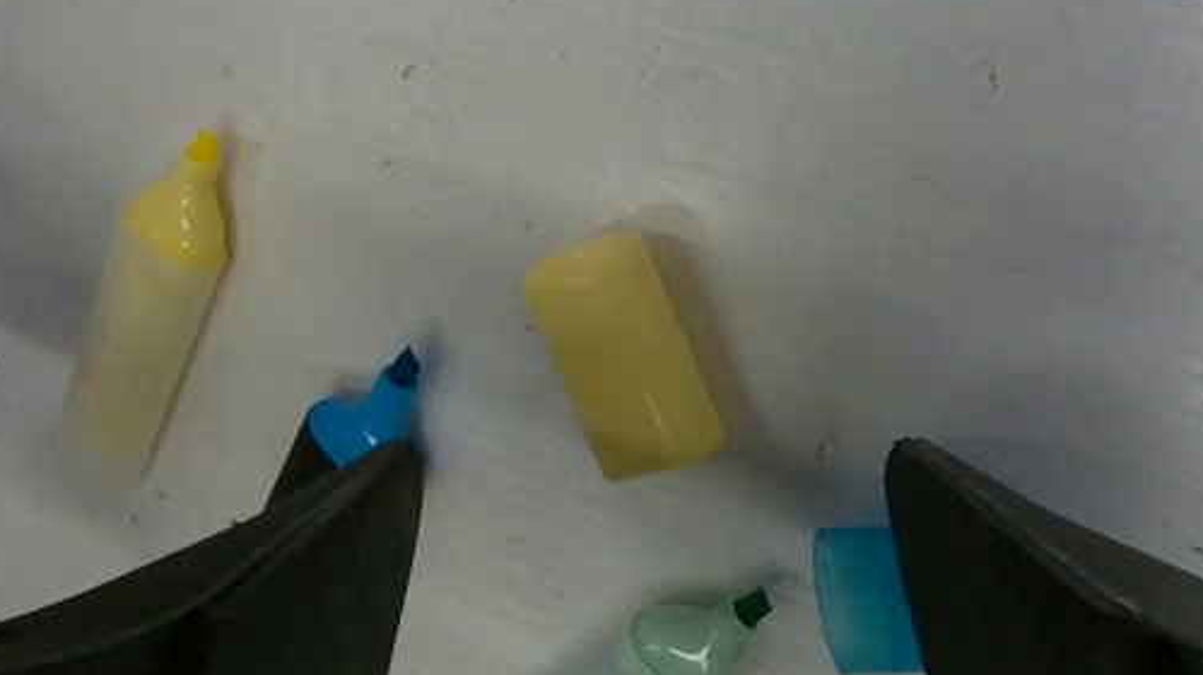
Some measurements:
the pastel yellow pen at pixel (167, 259) physical width: 0.9 inches.
the blue cap at pixel (864, 608) camera depth: 6.1 inches.
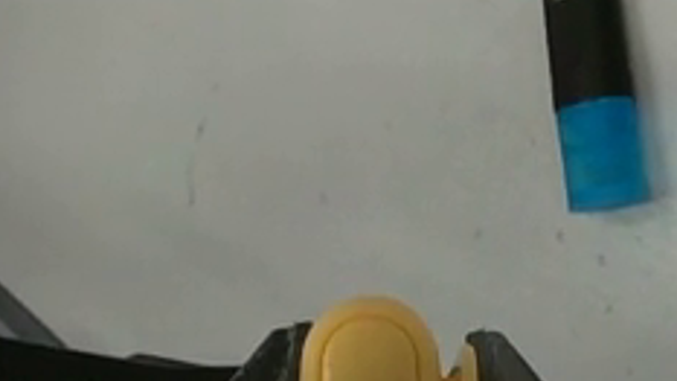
the blocky bright blue cap physical width: 1.0 inches.
the blocky bright blue cap camera depth: 13.6 inches.
